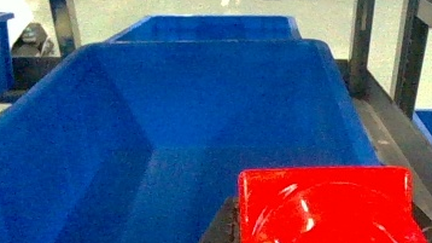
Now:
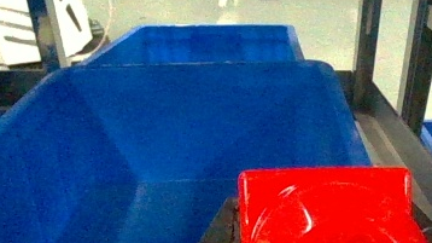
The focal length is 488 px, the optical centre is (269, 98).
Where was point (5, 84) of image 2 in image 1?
[22, 70]
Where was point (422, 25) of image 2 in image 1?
[413, 15]
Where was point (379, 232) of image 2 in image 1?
on the gripper
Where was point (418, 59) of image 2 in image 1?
[409, 48]
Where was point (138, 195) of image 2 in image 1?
[152, 160]
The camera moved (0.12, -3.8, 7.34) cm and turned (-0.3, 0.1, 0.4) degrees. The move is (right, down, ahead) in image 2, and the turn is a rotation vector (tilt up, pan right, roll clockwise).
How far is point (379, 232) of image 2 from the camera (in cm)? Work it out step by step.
Match in image 1: it moves with the camera, so can't triangulate
Depth by eye ~ 7.2 cm
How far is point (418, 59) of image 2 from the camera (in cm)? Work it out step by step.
Match in image 1: (409, 48)
Lens distortion: small
With the camera's turn undone = (409, 48) rotated by (0.3, -0.1, -0.4) degrees = (408, 44)
Shift in y = 44 - 59 = -15 px
Pixels from centre = 44 - 98 = -54 px
Depth = (focal length * move down - pixels from centre * move ahead) / shift = (488 * (-3.8) - (-54) * 7.34) / (-15) = (-1854.4 - (-396.36)) / (-15) = -1458.04 / (-15) = 97.2 cm
